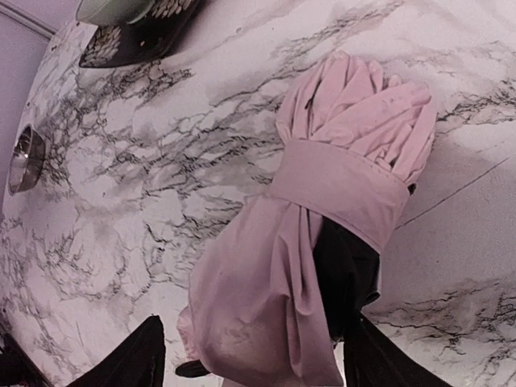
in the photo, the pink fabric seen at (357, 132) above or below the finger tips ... above
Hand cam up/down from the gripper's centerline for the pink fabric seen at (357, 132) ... up
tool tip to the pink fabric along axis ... 4.8 cm
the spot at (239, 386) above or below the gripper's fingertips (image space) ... below
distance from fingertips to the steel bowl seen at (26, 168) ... 40.5 cm
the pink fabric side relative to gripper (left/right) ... right
